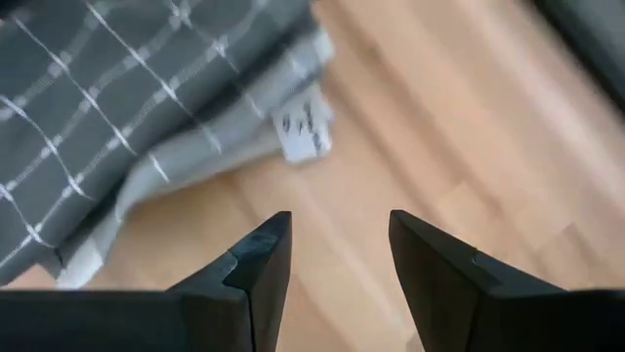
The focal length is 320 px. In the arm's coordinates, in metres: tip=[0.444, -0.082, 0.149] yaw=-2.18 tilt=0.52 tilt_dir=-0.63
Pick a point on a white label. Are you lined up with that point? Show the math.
White label: pixel (304, 127)
Where the gripper would land: (323, 229)
Error right in the image ≈ -0.016 m
Error up in the image ≈ 0.085 m
Image right, in the arm's axes = (cos(yaw), sin(yaw)) = (cos(-2.18), sin(-2.18)) = (-0.572, -0.820)
Image up, in the arm's axes = (-sin(yaw), cos(yaw)) = (0.820, -0.572)
Move = error right × image right + error up × image up = -0.016 × (-0.572, -0.820) + 0.085 × (0.820, -0.572) = (0.079, -0.035) m
New position = tip + move = (0.444, -0.082) + (0.079, -0.035) = (0.523, -0.117) m
Distance to move = √(0.079² + (-0.035)²) = 0.086 m
Lined up (within 0.02 m)? 0.086 ≥ 0.02, so no
